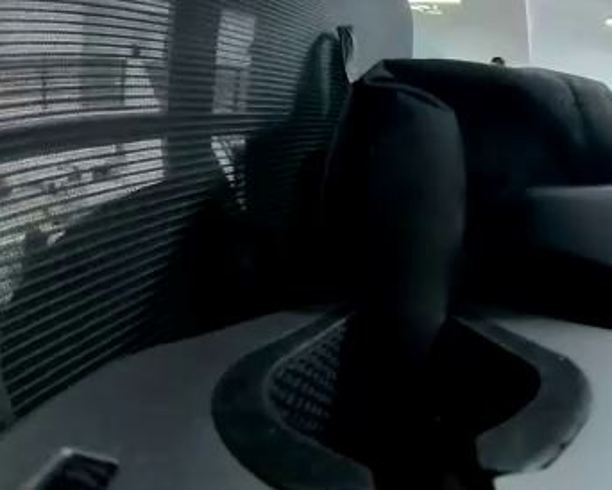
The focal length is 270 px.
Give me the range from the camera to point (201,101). About 0.140 metres
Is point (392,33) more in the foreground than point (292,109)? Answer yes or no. No
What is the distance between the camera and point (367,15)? About 0.212 metres
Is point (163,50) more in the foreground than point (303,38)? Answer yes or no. Yes
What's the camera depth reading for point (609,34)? About 1.527 metres
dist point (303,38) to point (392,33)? About 0.151 metres
